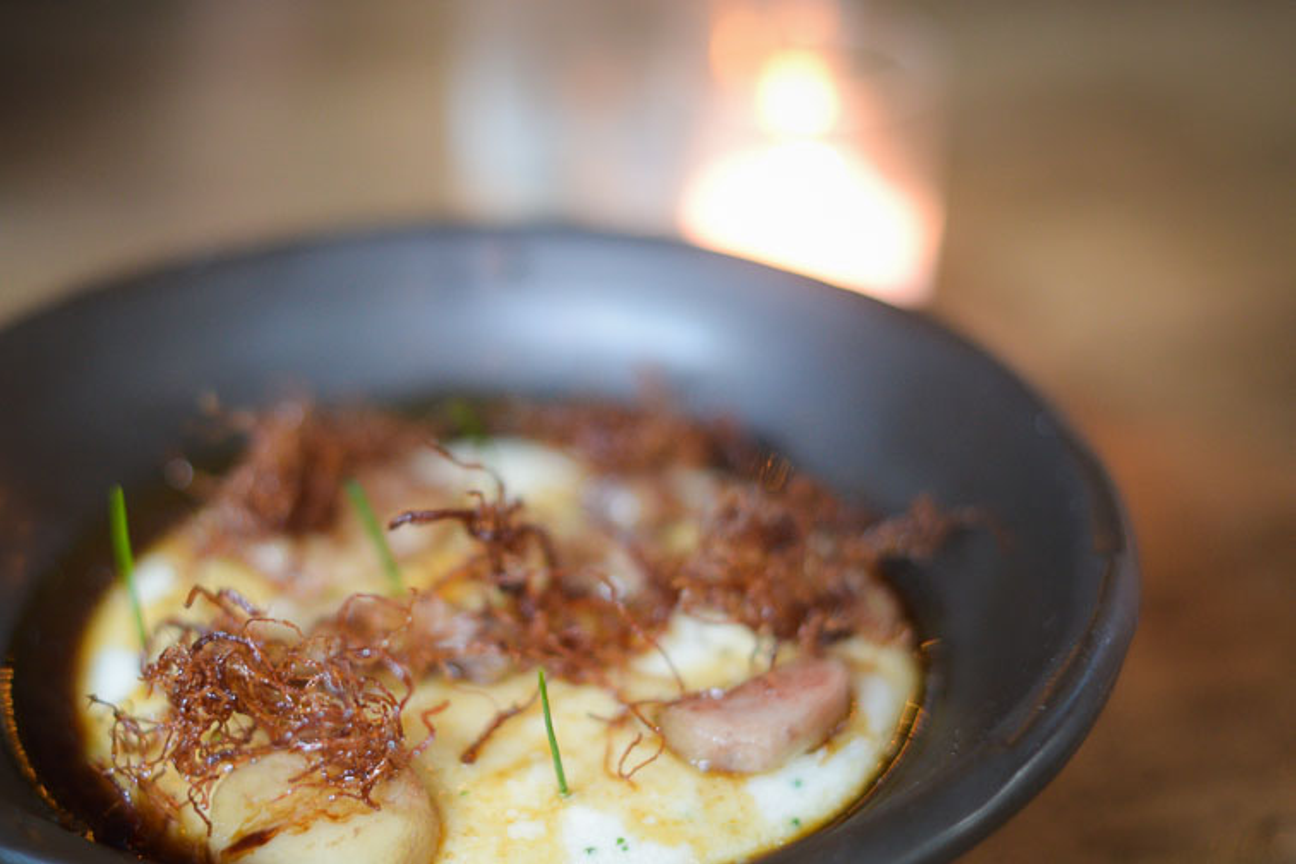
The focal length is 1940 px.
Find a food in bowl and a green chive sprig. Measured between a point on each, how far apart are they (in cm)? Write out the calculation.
Food in bowl: at (492, 660), depth ≈ 25.3 cm
Green chive sprig: at (126, 558), depth ≈ 26.2 cm
Gap across the image ≈ 5.1 cm
Depth gap = 26.2 − 25.3 = 0.9 cm
Total distance = √(gap across the image² + depth gap²) = √(5.1² + 0.9²) = 5.2 cm
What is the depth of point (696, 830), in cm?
23.2
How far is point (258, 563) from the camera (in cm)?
27.7
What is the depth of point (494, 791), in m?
0.238
